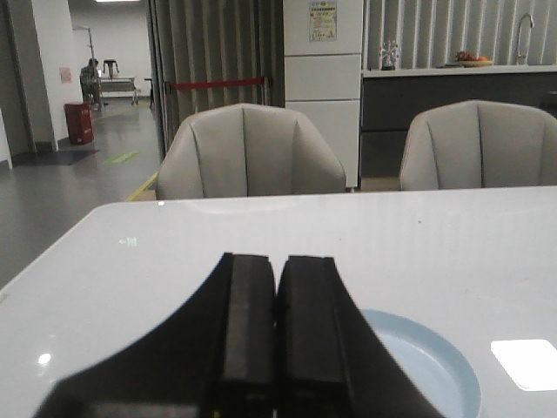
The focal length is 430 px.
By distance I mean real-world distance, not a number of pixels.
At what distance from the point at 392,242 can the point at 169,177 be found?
1.999 ft

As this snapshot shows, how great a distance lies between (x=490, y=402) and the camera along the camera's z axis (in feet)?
1.17

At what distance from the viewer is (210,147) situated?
1.15 m

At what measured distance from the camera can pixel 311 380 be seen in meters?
0.07

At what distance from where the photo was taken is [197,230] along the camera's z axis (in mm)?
740

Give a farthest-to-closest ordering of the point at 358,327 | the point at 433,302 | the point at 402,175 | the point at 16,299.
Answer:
1. the point at 402,175
2. the point at 16,299
3. the point at 433,302
4. the point at 358,327

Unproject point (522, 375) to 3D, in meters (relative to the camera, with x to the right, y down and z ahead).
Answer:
(0.217, 0.166, 0.383)

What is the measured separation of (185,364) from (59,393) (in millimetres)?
19

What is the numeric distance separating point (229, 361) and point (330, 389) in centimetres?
1.8

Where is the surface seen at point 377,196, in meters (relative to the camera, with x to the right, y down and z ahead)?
(0.206, 0.014, 0.896)

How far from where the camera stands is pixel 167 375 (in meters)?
0.07

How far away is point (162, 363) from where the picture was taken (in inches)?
2.77

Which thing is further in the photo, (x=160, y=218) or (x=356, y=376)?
(x=160, y=218)

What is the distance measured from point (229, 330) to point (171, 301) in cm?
46.5

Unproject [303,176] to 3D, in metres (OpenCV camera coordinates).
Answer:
(0.064, -0.036, 1.135)

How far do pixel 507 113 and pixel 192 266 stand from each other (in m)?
0.91

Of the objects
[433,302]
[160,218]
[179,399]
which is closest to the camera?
[179,399]

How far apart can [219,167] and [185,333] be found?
1.09 meters

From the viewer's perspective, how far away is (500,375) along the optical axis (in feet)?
1.26

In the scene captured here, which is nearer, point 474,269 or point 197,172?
point 474,269

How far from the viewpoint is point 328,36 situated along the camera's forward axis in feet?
9.91

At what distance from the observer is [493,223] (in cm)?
73.5

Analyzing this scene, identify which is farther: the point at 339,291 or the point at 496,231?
the point at 496,231
